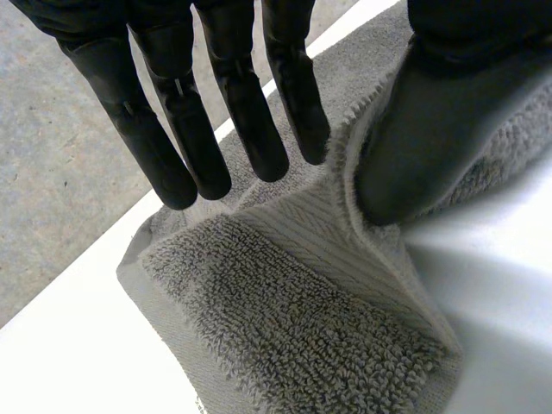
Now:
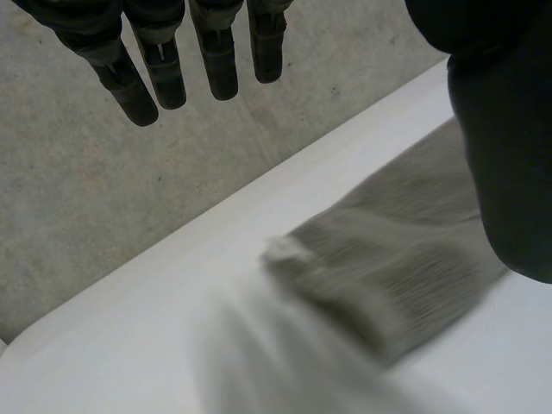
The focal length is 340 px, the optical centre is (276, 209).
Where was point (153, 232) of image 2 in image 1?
[73, 244]
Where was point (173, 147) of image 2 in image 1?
[73, 145]
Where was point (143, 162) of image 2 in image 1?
[40, 168]
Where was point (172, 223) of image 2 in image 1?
[93, 230]
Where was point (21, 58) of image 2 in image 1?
out of view
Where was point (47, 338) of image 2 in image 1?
out of view
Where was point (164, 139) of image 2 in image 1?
[59, 137]
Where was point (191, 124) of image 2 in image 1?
[87, 115]
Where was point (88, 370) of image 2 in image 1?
out of view
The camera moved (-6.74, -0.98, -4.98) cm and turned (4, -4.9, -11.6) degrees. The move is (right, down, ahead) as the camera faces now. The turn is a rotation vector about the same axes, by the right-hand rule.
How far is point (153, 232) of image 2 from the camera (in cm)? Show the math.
In image 1: (73, 244)
Lens distortion: small
Corrected for the turn = (73, 244) rotated by (-4, 4.9, 11.6) degrees = (104, 229)
Shift in x = 104 - 153 = -49 px
Pixels from centre = 104 - 276 = -172 px
Depth = (focal length * move right - pixels from centre * move ahead) / shift = (340 * (-6.74) - (-172) * (-4.98)) / (-49) = (-2291.6 - 856.56) / (-49) = -3148.16 / (-49) = 64.2 cm
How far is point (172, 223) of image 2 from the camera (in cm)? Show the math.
In image 1: (93, 230)
Lens distortion: small
Corrected for the turn = (93, 230) rotated by (-4, 4.9, 11.6) degrees = (126, 219)
Shift in x = 126 - 172 = -46 px
Pixels from centre = 126 - 276 = -150 px
Depth = (focal length * move right - pixels from centre * move ahead) / shift = (340 * (-6.74) - (-150) * (-4.98)) / (-46) = (-2291.6 - 747) / (-46) = -3038.6 / (-46) = 66.1 cm
